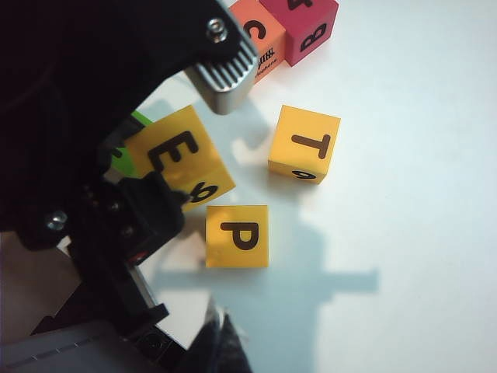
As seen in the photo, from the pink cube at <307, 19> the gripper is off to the left.
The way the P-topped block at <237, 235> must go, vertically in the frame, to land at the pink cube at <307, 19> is up.
